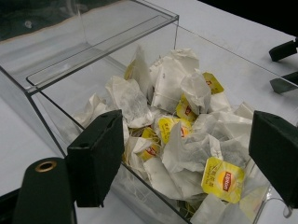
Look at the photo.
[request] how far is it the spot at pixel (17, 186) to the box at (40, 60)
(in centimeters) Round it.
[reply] 20cm.
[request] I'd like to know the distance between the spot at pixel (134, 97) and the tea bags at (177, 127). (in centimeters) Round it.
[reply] 6cm.
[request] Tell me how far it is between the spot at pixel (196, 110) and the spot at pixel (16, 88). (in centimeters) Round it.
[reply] 14cm.
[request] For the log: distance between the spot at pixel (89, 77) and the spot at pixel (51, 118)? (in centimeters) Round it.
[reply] 7cm.
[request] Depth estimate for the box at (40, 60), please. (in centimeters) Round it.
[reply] 33cm.
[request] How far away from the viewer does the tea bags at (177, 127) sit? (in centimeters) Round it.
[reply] 15cm.
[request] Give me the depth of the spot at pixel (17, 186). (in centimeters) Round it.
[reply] 20cm.
